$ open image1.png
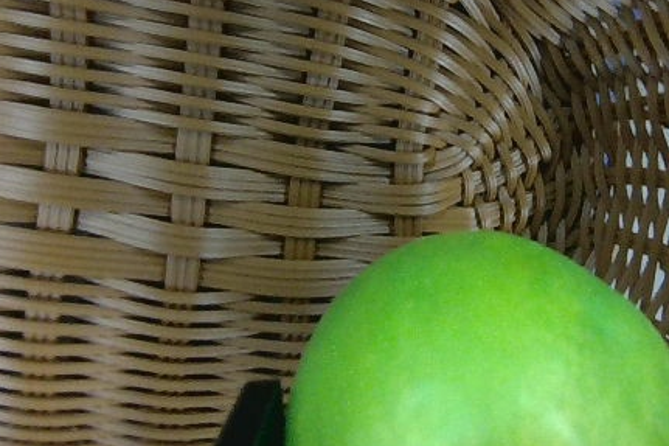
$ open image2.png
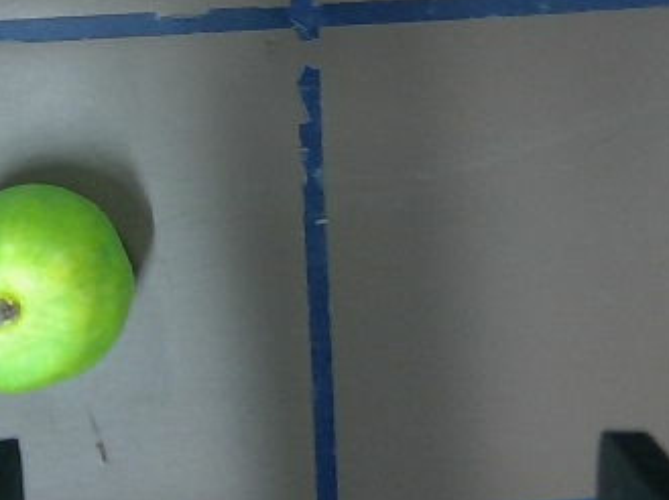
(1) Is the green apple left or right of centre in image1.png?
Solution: right
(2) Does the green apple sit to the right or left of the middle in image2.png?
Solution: left
